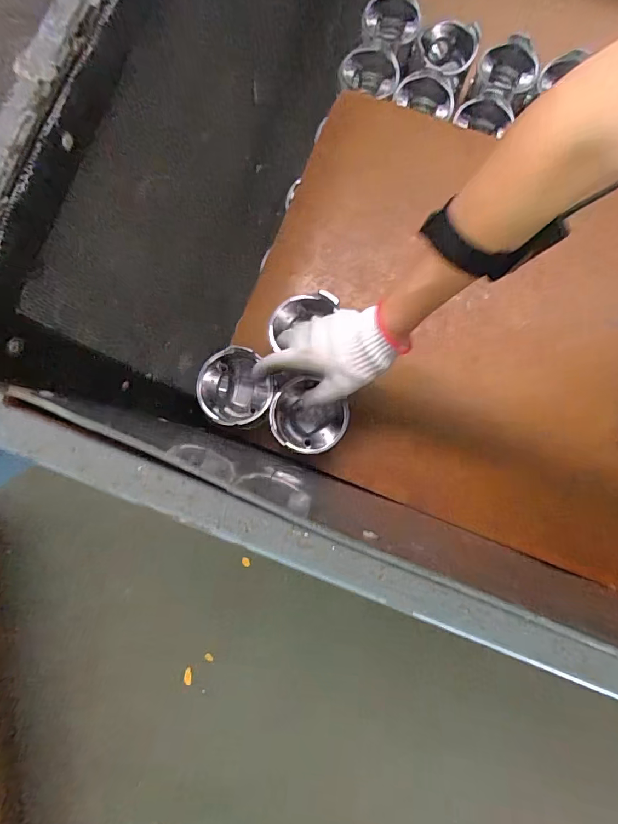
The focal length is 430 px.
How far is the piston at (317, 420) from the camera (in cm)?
52.4
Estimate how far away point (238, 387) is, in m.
0.488
